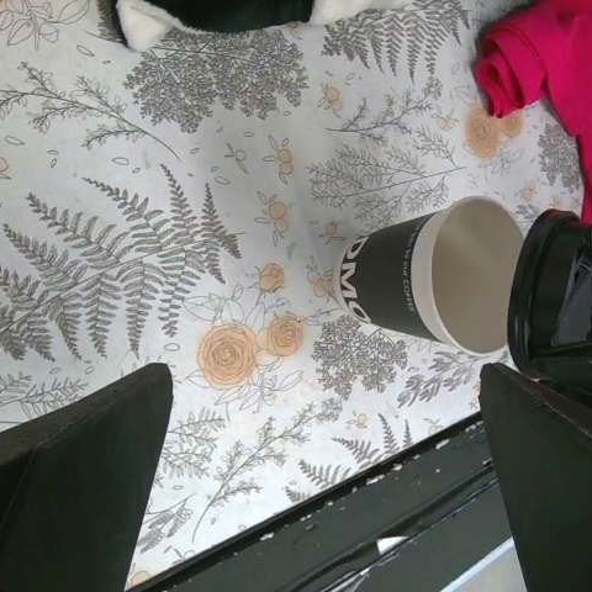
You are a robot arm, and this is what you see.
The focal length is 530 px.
aligned with the cup within 5 centimeters?
a: Yes b: No
b: No
How far forward, along the gripper's axis, is the cup from the tips of the jaws?
a: 17 centimeters b: 7 centimeters c: 11 centimeters
c: 11 centimeters
